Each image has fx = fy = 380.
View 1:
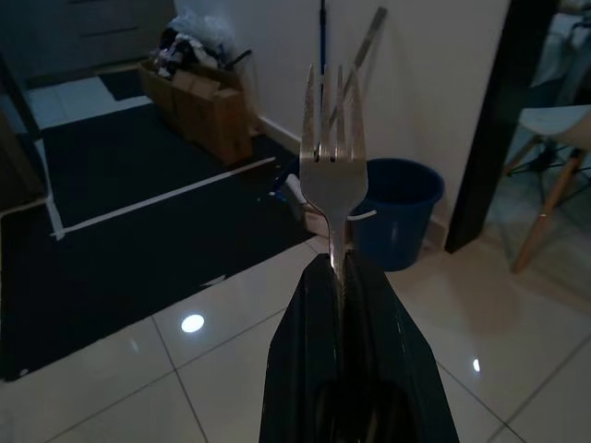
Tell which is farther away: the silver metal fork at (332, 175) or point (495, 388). Probably point (495, 388).
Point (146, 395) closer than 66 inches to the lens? yes
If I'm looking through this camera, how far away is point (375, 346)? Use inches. The camera is 2.7 inches from point (375, 346).
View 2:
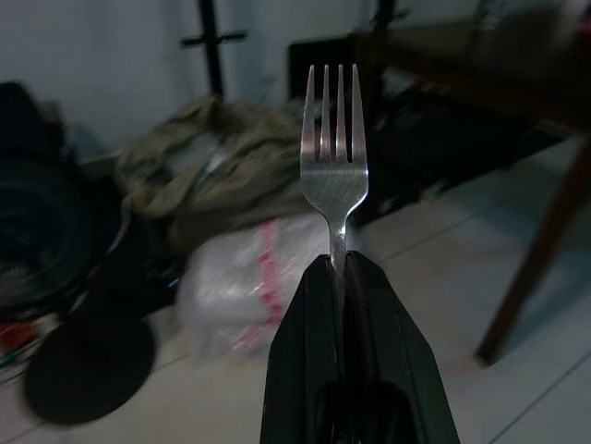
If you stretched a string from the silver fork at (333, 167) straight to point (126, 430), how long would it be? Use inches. 37.3 inches
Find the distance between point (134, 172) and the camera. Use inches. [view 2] Its depth is about 36.6 inches.
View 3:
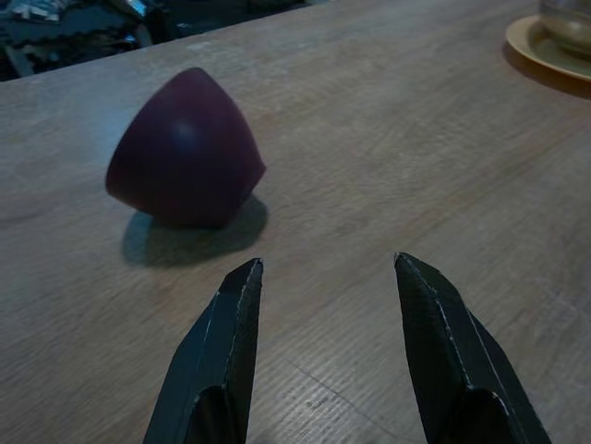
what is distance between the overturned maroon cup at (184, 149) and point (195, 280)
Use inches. Just about 2.8 inches.
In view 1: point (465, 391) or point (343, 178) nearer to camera Point (343, 178) is in front.
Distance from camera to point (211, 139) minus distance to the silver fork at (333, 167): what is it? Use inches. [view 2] Close to 37.8 inches.
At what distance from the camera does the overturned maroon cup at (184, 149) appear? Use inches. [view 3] Estimated at 7.3 inches.
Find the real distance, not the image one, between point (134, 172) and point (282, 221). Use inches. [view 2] My estimate is 15.2 inches.
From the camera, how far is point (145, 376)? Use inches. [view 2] It's 36.4 inches away.
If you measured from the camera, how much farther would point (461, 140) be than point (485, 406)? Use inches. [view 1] 7.9 inches, approximately.
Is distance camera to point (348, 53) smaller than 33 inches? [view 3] yes
